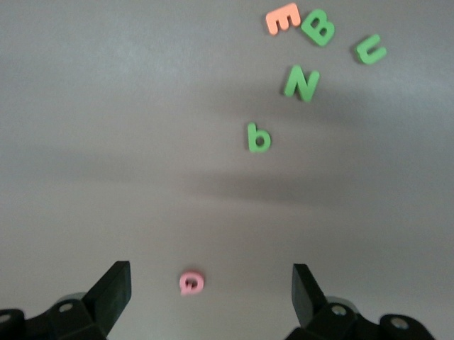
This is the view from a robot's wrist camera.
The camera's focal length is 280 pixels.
**Range to the small green letter at column 320, row 33?
A) 27.8 cm
B) 41.9 cm
C) 63.2 cm
D) 18.4 cm**
A

**To grasp the small green letter at column 320, row 33, what opening width is needed?
A) 2.2 cm
B) 9.7 cm
C) 4.6 cm**
A

**What's the overall length of the small green letter at column 320, row 33?
A) 1.4 cm
B) 4.8 cm
C) 3.2 cm
D) 2.1 cm**
C

